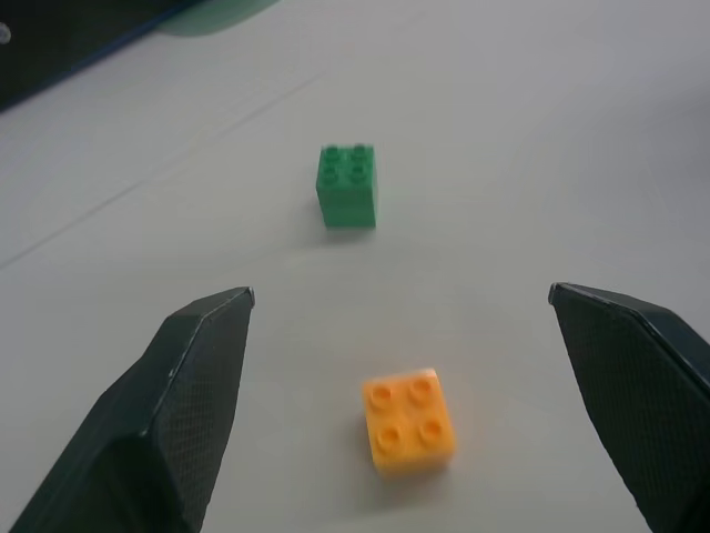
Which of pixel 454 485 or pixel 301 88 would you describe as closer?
pixel 454 485

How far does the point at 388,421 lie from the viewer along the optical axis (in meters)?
0.163

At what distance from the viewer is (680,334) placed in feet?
0.223

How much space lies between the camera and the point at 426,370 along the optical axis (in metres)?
0.195

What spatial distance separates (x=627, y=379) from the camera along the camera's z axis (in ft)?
0.240

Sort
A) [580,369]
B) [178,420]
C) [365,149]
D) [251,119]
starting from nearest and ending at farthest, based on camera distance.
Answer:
[178,420] → [580,369] → [365,149] → [251,119]

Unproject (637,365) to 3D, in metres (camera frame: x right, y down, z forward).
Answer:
(0.046, 0.016, 0.071)

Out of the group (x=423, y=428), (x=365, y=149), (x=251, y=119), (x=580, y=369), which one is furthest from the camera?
(x=251, y=119)

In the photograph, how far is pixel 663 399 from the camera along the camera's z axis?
0.213 feet

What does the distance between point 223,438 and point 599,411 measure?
70 millimetres

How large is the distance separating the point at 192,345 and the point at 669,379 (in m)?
0.072

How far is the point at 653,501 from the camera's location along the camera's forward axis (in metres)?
0.067

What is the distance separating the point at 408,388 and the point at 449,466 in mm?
38

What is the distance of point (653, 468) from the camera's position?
67mm

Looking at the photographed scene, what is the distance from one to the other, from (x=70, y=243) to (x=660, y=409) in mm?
332

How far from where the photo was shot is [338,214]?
0.820ft

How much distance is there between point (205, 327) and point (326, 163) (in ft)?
0.601

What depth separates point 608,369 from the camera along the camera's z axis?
0.258ft

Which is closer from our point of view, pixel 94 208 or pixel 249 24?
pixel 94 208

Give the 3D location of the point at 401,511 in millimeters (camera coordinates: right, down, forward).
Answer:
(18, 94, 168)

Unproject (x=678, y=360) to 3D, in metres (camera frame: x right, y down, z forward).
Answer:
(0.048, 0.014, 0.064)

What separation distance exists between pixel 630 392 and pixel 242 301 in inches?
2.97

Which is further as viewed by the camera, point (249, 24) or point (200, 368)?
point (249, 24)
